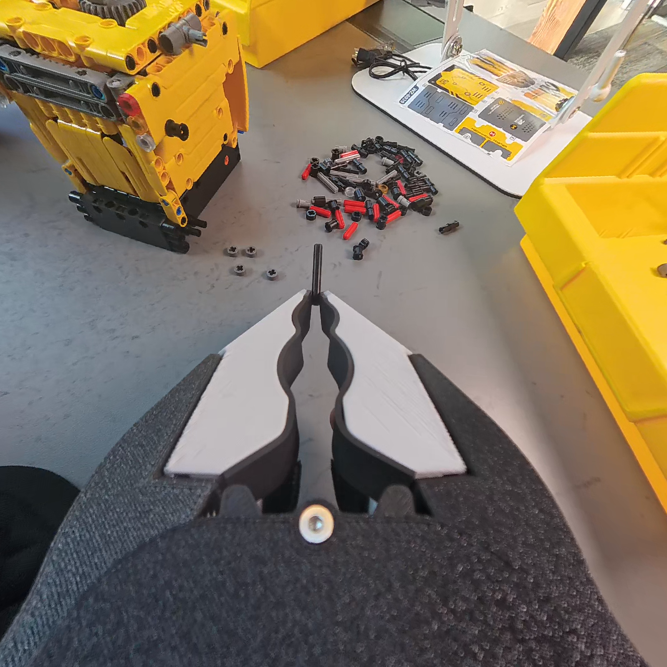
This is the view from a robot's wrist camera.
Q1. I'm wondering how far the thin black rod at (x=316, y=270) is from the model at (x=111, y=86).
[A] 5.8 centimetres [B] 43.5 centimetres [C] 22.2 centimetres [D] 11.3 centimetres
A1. D

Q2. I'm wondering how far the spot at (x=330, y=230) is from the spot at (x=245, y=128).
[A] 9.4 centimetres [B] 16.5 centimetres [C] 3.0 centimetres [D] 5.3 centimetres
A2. A

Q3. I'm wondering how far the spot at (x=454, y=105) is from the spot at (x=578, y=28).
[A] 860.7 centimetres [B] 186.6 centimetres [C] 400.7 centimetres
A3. B

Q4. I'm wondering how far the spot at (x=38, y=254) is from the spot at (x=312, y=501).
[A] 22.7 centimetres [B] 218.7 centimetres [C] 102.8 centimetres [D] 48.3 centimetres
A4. A

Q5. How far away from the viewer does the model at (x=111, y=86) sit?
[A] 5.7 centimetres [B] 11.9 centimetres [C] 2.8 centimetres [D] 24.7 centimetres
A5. B

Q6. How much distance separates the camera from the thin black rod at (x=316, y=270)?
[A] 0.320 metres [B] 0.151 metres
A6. B

